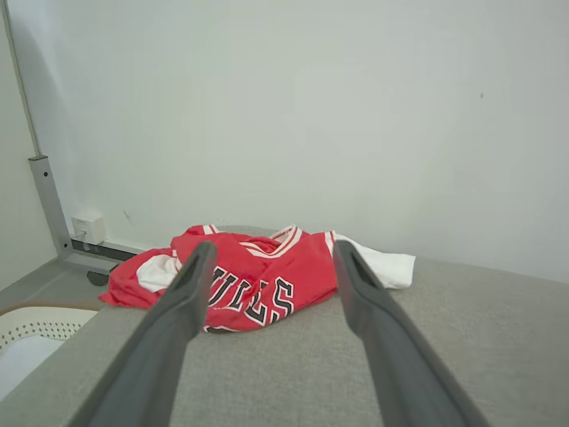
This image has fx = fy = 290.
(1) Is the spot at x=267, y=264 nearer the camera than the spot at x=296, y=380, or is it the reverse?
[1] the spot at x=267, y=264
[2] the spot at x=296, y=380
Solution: 2
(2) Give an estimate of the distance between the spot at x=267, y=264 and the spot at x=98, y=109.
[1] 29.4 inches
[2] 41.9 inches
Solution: 1
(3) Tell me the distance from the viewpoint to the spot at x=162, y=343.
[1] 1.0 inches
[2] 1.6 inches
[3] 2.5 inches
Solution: 3
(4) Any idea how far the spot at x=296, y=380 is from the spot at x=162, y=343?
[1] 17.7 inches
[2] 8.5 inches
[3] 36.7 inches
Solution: 2
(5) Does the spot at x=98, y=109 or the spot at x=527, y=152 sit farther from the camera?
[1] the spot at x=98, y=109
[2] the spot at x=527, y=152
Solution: 1
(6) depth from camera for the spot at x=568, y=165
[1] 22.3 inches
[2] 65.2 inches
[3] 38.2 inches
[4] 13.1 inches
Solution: 1
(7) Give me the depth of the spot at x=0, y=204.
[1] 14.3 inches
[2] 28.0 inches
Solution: 2
